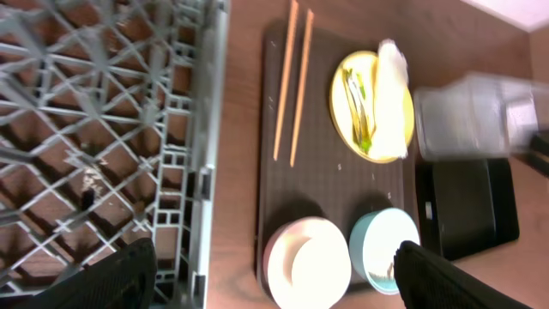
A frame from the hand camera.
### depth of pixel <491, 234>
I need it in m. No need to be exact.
0.62 m, roughly.

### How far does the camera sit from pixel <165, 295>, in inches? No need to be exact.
I'd say 12 in.

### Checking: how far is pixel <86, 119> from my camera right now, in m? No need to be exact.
0.29 m, roughly.

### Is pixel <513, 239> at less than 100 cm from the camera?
yes

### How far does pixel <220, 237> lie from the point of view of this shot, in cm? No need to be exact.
I'd say 35 cm.

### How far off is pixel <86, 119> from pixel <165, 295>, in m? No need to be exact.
Roughly 0.21 m in a straight line.

